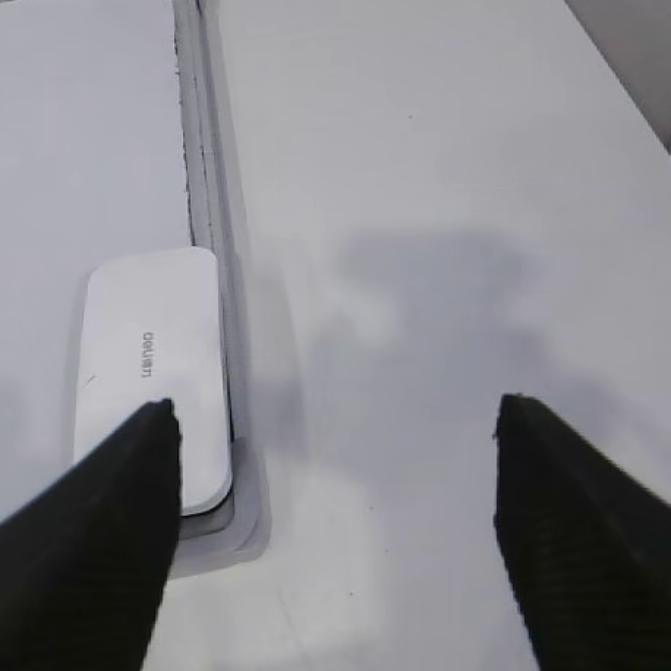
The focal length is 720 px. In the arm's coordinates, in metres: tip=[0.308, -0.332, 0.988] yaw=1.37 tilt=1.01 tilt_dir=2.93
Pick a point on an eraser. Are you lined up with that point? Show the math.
Eraser: pixel (151, 371)
Where the gripper would land if lowered straight down: (319, 629)
Offset right in the picture ~ -0.072 m
Offset up in the picture ~ 0.096 m
Picture right, in the arm's axes = (cos(yaw), sin(yaw)) = (cos(1.37), sin(1.37)) = (0.199, 0.980)
Picture up, in the arm's axes = (-sin(yaw), cos(yaw)) = (-0.980, 0.199)
Move = offset right * picture right + offset up * picture up = -0.072 * (0.199, 0.980) + 0.096 * (-0.980, 0.199) = (-0.108, -0.051) m
Target = tip + move = (0.308, -0.332) + (-0.108, -0.051) = (0.200, -0.383) m
Length of the move = sqrt((-0.108)**2 + (-0.051)**2) = 0.119 m
Lined up (within 0.02 m)? 0.119 >= 0.02, so no
